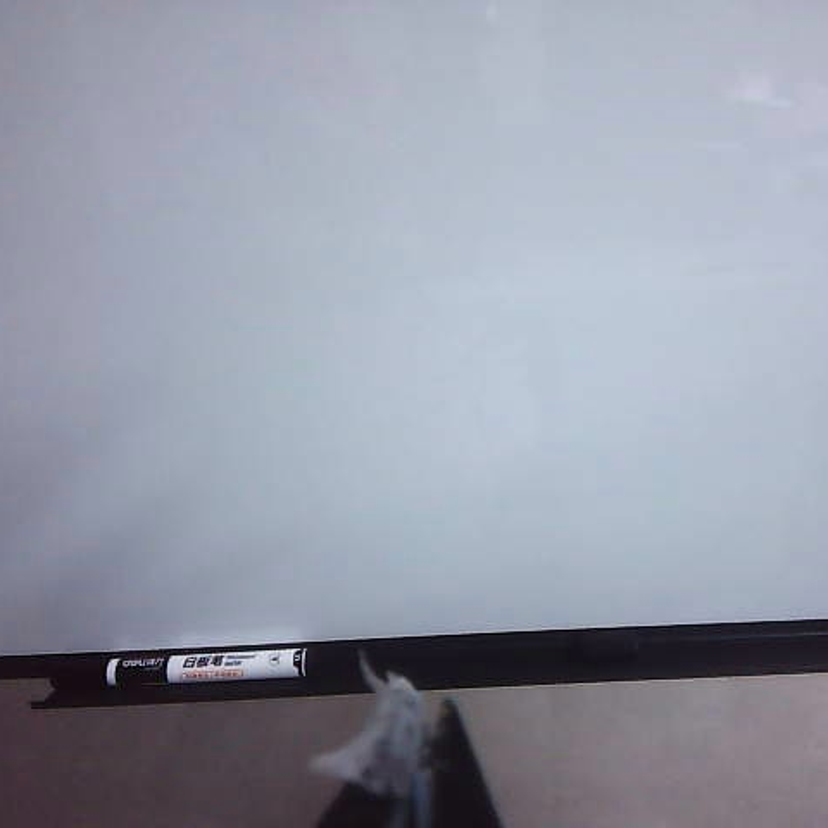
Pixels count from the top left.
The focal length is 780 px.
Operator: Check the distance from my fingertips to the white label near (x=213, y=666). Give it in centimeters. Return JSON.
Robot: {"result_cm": 39.5}
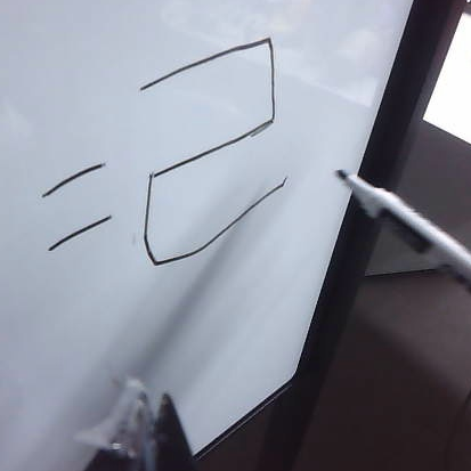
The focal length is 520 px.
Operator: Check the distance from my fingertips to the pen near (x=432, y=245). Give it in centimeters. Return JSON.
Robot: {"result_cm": 19.7}
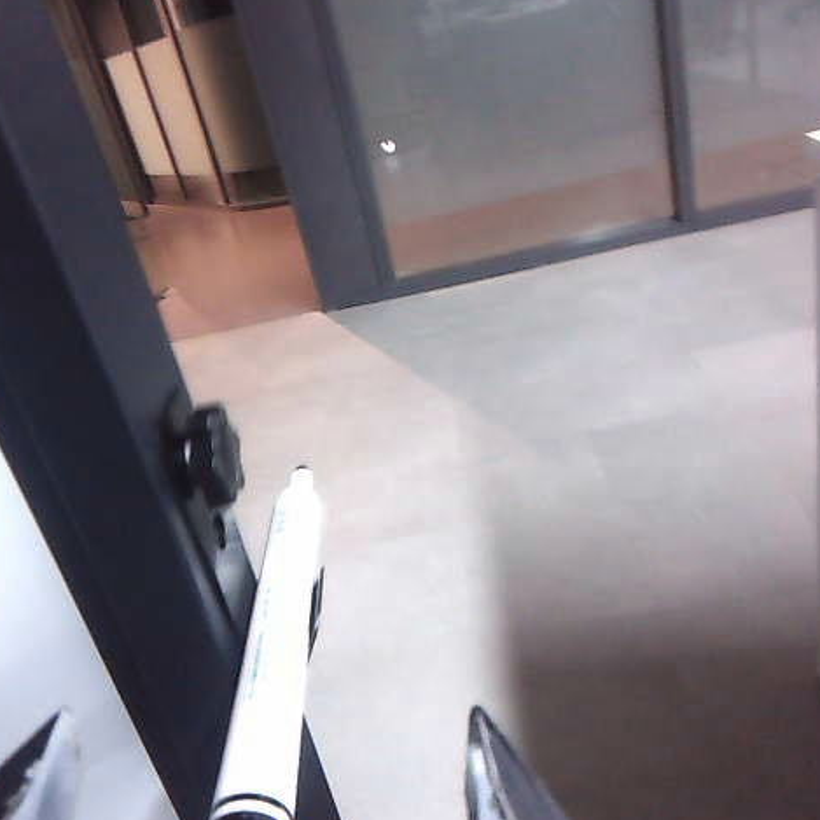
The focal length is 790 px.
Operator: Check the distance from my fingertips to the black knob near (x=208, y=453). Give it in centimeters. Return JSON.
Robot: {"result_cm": 8.7}
